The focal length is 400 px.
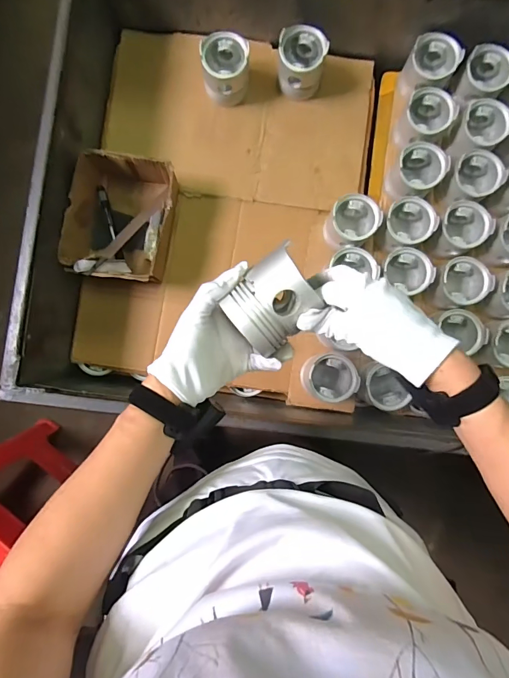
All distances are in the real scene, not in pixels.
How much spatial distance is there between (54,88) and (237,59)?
1.058 feet

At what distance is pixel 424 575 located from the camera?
0.321 meters

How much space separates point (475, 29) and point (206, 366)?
764 mm

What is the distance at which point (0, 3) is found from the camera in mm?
1320

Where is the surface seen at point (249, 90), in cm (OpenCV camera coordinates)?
(-1.0, -49.2, 78.7)

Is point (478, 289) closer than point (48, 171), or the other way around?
point (48, 171)

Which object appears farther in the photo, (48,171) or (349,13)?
(349,13)

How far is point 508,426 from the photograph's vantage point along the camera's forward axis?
0.339m

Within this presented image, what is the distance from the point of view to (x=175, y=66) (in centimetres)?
78.4

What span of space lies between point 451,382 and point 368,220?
45.3cm

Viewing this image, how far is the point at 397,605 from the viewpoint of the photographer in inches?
9.59

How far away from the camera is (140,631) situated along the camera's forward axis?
0.950ft

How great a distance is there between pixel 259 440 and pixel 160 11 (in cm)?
93.7

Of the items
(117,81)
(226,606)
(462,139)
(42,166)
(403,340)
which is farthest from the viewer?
(117,81)

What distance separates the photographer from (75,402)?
1.945 feet

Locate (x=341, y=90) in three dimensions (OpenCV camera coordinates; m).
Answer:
(0.170, -0.484, 0.776)

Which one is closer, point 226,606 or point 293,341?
point 226,606

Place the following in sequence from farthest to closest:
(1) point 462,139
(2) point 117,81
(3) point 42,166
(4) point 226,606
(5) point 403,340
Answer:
(2) point 117,81, (1) point 462,139, (3) point 42,166, (5) point 403,340, (4) point 226,606

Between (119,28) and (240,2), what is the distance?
24.6cm

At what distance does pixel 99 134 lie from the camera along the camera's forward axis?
0.768m

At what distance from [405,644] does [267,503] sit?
15.3 centimetres

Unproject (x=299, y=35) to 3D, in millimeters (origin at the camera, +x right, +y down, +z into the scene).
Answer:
(80, -546, 716)

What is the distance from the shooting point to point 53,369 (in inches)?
27.37
